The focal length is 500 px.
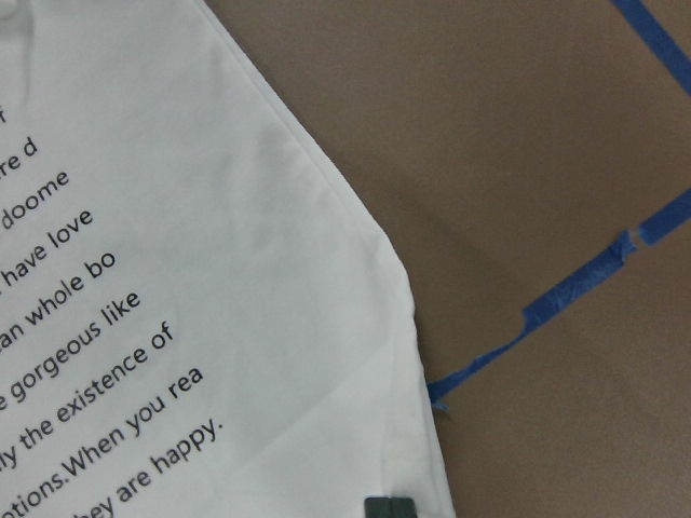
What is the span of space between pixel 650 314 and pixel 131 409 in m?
0.23

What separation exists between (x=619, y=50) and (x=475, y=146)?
7.5cm

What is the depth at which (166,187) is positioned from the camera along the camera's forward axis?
0.23 meters

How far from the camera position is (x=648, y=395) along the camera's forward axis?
20.6cm

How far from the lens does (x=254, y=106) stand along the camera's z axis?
0.23 m

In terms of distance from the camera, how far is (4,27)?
0.24 meters

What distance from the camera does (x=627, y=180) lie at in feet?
0.70

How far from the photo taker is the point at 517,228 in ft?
0.71

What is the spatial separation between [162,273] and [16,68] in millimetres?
128

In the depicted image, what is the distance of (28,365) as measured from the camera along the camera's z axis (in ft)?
0.75

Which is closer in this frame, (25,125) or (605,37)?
(605,37)

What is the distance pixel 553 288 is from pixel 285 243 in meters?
0.12

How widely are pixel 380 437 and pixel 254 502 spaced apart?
6.3 centimetres

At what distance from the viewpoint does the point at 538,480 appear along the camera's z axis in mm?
207

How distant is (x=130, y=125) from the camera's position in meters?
0.23

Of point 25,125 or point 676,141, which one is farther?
point 25,125

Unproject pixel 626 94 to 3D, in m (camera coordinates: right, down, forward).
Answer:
(0.121, -0.071, 0.216)

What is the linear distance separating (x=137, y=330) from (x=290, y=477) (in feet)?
0.31

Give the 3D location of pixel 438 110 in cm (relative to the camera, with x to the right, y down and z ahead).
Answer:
(4.1, -6.6, 22.3)

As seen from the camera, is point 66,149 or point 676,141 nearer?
point 676,141

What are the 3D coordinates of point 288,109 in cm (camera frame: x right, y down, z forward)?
(-2.7, -6.8, 22.9)
